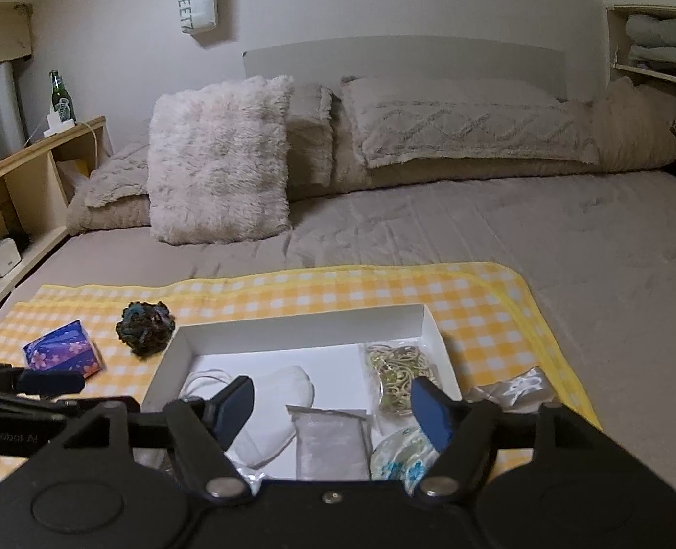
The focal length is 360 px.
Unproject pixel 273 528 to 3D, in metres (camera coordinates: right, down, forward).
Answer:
(-0.010, 0.038, 0.045)

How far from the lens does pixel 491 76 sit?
3.540 ft

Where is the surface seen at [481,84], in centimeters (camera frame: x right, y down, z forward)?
(44.6, -59.7, 96.5)

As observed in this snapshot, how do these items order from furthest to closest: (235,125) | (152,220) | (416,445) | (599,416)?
1. (152,220)
2. (235,125)
3. (599,416)
4. (416,445)

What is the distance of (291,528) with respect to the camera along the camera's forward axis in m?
0.045

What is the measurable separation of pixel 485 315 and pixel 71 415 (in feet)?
1.556

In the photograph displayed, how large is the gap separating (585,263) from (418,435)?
1.550ft

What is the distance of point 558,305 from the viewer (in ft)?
1.515

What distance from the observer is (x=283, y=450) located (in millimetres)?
331

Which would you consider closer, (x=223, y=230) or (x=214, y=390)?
(x=214, y=390)

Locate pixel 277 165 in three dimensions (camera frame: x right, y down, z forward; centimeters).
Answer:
(-12.8, -23.3, 74.3)

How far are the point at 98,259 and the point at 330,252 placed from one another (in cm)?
58.9

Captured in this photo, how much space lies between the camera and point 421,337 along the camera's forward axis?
0.447 m

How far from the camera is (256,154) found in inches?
28.25

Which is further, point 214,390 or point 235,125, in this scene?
point 235,125

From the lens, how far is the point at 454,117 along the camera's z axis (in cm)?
84.8

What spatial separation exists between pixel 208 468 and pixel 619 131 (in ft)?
4.253

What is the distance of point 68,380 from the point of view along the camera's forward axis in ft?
0.724

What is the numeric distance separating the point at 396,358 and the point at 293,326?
13.8cm

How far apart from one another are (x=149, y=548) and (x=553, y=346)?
0.477 meters

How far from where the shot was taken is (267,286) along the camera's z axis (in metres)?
0.582

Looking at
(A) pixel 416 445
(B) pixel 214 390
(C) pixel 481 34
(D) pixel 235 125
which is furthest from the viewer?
(C) pixel 481 34
